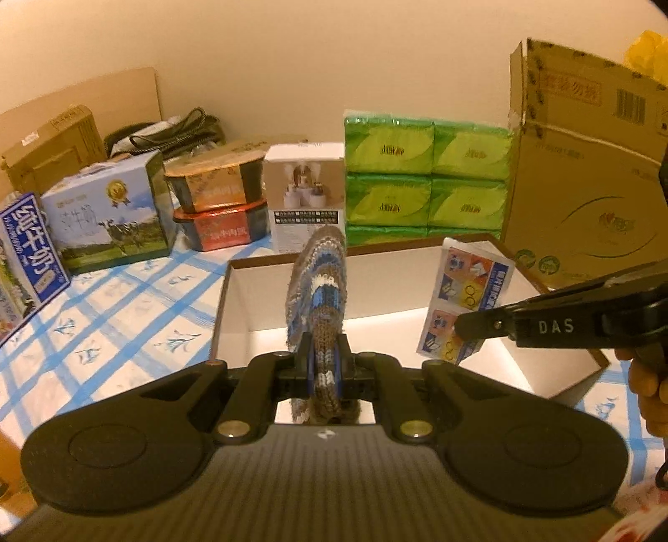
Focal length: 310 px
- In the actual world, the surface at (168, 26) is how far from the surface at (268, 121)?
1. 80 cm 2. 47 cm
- 1
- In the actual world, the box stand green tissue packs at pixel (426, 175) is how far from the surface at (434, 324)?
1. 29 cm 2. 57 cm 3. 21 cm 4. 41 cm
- 1
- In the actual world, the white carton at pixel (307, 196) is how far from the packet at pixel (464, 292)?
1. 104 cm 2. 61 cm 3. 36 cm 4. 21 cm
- 3
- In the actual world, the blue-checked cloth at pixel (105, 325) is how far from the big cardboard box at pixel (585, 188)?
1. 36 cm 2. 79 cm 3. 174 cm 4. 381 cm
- 2
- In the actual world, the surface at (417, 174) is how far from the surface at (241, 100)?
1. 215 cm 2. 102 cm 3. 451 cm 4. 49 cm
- 2
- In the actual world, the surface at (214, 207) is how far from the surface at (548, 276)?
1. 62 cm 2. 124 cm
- 1
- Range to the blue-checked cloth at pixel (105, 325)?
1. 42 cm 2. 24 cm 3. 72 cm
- 1
